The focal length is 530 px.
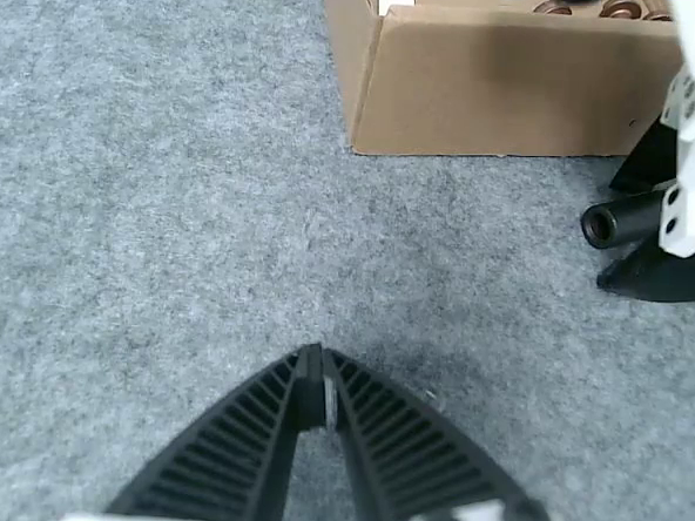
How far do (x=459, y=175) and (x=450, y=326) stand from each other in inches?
2.70

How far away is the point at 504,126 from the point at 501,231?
4.3cm

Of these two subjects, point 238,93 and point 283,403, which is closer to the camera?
point 283,403

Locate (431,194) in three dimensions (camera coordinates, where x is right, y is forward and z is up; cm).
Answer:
(3.5, 22.0, 2.7)

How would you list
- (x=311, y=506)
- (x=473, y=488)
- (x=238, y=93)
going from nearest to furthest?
1. (x=473, y=488)
2. (x=311, y=506)
3. (x=238, y=93)

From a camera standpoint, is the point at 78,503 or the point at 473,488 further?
the point at 78,503

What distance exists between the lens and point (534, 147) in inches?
9.09

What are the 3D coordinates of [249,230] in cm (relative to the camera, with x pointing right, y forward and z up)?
(-3.7, 20.0, 1.1)

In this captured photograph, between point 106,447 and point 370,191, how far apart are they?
0.426 feet

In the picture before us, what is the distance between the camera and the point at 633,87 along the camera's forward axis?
20.8 cm

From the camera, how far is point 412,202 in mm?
217

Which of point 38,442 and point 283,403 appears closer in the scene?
point 283,403

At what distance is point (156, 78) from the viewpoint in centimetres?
22.4

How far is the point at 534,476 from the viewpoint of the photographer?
0.574 feet

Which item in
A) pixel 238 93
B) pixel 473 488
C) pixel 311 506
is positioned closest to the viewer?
pixel 473 488

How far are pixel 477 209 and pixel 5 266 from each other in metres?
0.175

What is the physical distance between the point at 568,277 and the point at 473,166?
61 millimetres

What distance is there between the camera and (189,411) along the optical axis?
0.167 m

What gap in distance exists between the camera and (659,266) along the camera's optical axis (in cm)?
17.9

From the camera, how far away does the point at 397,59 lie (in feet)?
0.601

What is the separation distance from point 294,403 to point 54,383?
95mm

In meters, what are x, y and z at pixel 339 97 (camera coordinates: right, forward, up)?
(-0.003, 0.234, 0.071)

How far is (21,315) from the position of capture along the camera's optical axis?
6.84 inches
